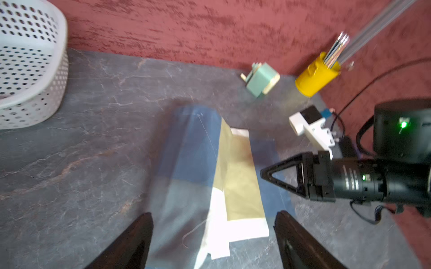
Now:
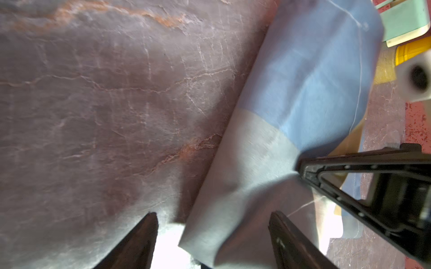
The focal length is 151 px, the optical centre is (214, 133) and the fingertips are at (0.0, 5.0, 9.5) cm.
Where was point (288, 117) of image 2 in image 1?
[175, 169]
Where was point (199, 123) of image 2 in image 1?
[131, 191]
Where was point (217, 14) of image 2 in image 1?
[134, 136]
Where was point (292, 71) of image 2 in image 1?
[173, 150]
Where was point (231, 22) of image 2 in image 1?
[143, 135]
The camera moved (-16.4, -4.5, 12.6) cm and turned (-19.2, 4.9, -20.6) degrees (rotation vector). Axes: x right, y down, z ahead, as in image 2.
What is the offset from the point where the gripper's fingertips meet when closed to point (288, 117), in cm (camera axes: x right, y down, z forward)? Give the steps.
Match in image 1: (175, 169)
Lens distortion: small
Without the rotation = (175, 169) rotated by (19.2, -4.9, 20.6) degrees = (160, 100)
Disparity in x = 160 − 288 = -128 px
Pixels from centre = 160 − 214 = -54 px
Depth = (focal length × move right − pixels from centre × move ahead) ÷ disparity = (151 × (-16.4) − (-54) × 12.6) ÷ (-128) = (-2476.4 − (-680.4)) ÷ (-128) = -1796 ÷ (-128) = 14.0 cm
Right of the camera = (x − centre x) × depth ÷ focal length = (288 − 214) × 14.0 ÷ 151 = 6.9 cm
Down from the camera = (y − centre y) × depth ÷ focal length = (117 − 133) × 14.0 ÷ 151 = -1.5 cm
Offset = (right, down, depth) − fingertips = (6.9, -1.5, 14.0) − (0.0, 5.0, 9.5) = (6.9, -6.5, 4.5) cm
Between the fingers? no
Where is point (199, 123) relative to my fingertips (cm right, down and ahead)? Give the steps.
Match in image 1: (131, 191)
Lens distortion: small
Without the rotation = (131, 191) rotated by (19.2, -4.9, 20.6) degrees = (110, 105)
Disparity in x = 110 − 199 = -89 px
Pixels from centre = 110 − 214 = -104 px
Depth = (focal length × move right − pixels from centre × move ahead) ÷ disparity = (151 × (-16.4) − (-104) × 12.6) ÷ (-89) = (-2476.4 − (-1310.4)) ÷ (-89) = -1166 ÷ (-89) = 13.1 cm
Right of the camera = (x − centre x) × depth ÷ focal length = (199 − 214) × 13.1 ÷ 151 = -1.3 cm
Down from the camera = (y − centre y) × depth ÷ focal length = (123 − 133) × 13.1 ÷ 151 = -0.9 cm
Offset = (right, down, depth) − fingertips = (-1.3, -0.9, 13.1) − (0.0, 5.0, 9.5) = (-1.3, -5.9, 3.6) cm
Between the fingers? no
